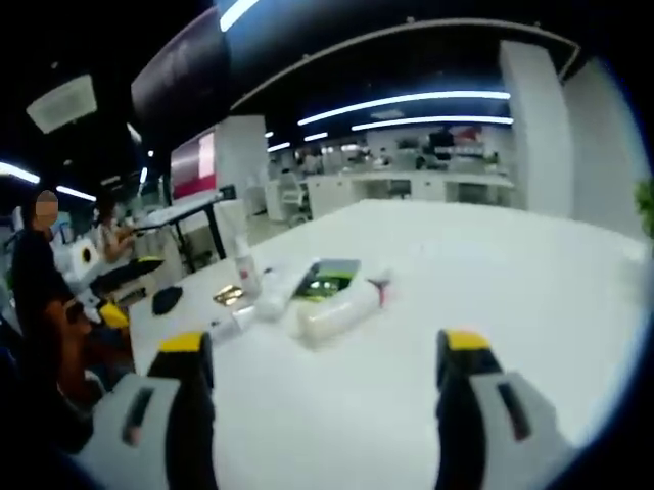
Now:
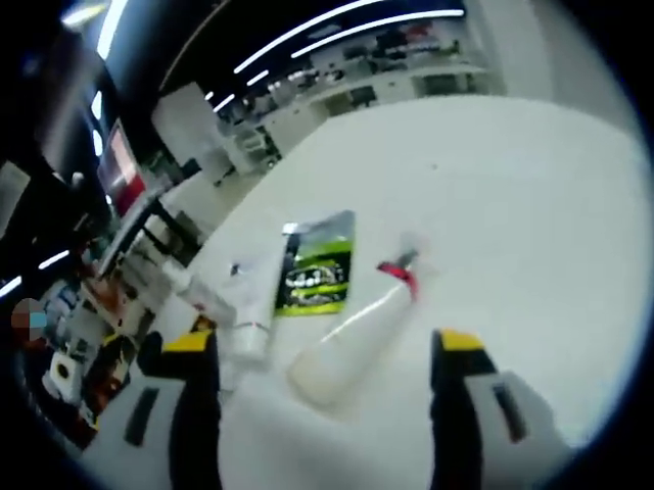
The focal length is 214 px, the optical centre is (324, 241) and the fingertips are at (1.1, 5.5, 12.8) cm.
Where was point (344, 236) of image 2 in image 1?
[350, 270]
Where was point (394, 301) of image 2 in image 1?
[369, 298]
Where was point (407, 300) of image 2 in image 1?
[376, 300]
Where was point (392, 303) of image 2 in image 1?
[367, 299]
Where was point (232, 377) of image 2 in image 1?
[247, 323]
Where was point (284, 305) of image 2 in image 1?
[299, 295]
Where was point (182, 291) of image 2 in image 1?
[241, 258]
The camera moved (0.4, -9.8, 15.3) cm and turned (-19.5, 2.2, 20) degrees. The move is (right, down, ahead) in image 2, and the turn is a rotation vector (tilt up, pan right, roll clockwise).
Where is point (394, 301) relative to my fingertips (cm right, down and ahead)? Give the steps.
Match in image 1: (369, 298)
Lens distortion: small
Without the rotation = (369, 298) rotated by (19.5, -2.2, -20) degrees = (364, 208)
Parallax in y = 208 - 301 = -93 px
Pixels from centre = 208 - 241 = -33 px
Depth = (focal length * move down - pixels from centre * move ahead) / parallax = (214 * (-9.8) - (-33) * 15.3) / (-93) = (-2097.2 - (-504.9)) / (-93) = -1592.3 / (-93) = 17.1 cm
Right of the camera ≈ 6.1 cm
Down from the camera ≈ 5.2 cm
From the fingertips = (right, down, depth) - fingertips = (6.1, 5.2, 17.1) - (1.1, 5.5, 12.8) = (5.0, -0.3, 4.3) cm
Would closing now pinch that exact spot? no
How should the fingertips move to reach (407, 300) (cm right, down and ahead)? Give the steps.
Match in image 1: (376, 300)
Lens distortion: small
Without the rotation = (376, 300) rotated by (19.5, -2.2, -20) degrees = (371, 208)
Parallax in y = 208 - 300 = -92 px
Pixels from centre = 208 - 241 = -33 px
Depth = (focal length * move down - pixels from centre * move ahead) / parallax = (214 * (-9.8) - (-33) * 15.3) / (-92) = (-2097.2 - (-504.9)) / (-92) = -1592.3 / (-92) = 17.3 cm
Right of the camera ≈ 7.3 cm
Down from the camera ≈ 5.3 cm
From the fingertips = (right, down, depth) - fingertips = (7.3, 5.3, 17.3) - (1.1, 5.5, 12.8) = (6.2, -0.2, 4.5) cm
Would closing now pinch that exact spot? no
